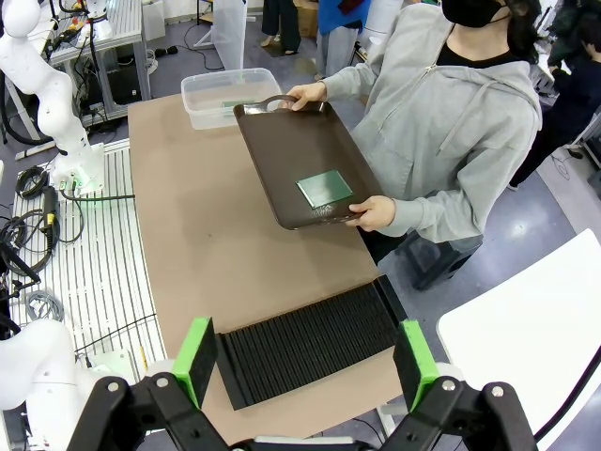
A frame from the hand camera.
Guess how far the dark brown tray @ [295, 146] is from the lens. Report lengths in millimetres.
The dark brown tray @ [295, 146] sits about 835 millimetres away.
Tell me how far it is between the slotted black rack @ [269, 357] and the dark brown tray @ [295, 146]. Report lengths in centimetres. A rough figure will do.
About 52 centimetres apart.
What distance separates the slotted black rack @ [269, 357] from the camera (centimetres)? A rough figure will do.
74 centimetres, roughly.
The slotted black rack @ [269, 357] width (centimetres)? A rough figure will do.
Something like 17 centimetres.
